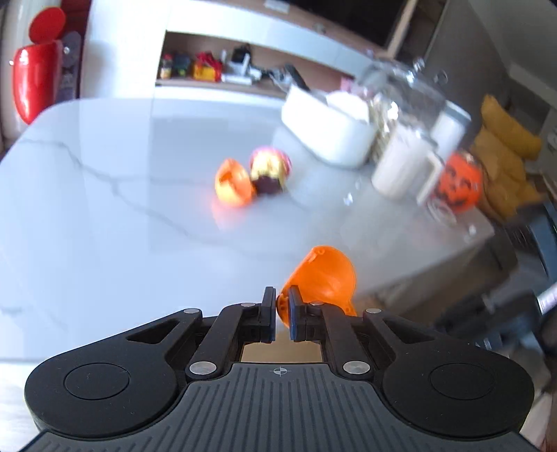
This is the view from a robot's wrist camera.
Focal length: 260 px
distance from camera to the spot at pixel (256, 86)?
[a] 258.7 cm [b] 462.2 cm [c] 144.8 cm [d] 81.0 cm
c
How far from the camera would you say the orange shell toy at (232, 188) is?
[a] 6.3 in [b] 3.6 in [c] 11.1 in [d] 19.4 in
c
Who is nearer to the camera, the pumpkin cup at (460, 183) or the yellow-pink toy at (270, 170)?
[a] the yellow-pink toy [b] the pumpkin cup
a
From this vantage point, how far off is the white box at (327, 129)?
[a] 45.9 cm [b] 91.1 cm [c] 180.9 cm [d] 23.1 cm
a
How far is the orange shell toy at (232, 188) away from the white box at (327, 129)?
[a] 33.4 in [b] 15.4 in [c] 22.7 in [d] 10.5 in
d
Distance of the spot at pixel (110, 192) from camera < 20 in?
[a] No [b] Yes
b
